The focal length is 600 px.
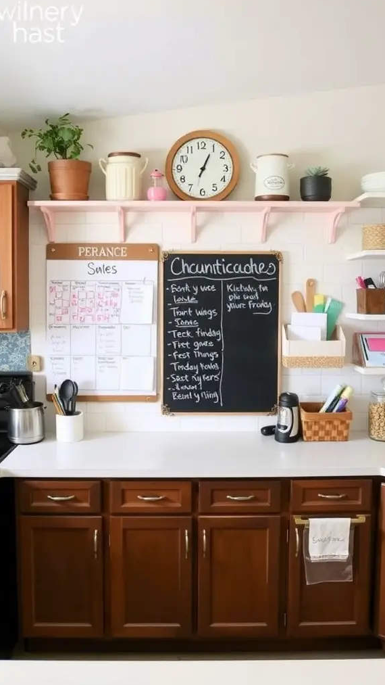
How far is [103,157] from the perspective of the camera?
287cm

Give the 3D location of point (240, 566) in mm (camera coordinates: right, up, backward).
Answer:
(192, -902, -2433)

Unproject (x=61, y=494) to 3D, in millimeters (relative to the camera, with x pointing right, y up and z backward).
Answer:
(-525, -607, -2408)

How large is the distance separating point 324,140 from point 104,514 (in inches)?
77.9

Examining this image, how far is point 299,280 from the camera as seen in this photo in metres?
2.93

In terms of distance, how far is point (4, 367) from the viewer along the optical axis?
294cm

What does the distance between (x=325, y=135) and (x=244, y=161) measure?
408 millimetres

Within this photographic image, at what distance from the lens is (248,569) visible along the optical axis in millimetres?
2435

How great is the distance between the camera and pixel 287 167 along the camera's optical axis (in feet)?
9.00

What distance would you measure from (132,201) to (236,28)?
2.75ft

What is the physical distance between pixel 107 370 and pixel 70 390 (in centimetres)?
23

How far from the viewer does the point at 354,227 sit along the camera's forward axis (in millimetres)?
2912

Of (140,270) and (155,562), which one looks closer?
(155,562)

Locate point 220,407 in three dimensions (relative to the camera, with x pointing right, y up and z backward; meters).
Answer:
(0.14, -0.32, -2.95)

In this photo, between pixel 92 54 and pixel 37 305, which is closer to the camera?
pixel 92 54

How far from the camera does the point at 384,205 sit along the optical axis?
114 inches

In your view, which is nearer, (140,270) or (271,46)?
(271,46)

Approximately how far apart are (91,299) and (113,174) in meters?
0.60

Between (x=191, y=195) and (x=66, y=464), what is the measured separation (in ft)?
4.39

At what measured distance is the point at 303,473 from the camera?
2401 millimetres

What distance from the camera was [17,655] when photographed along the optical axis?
8.22ft
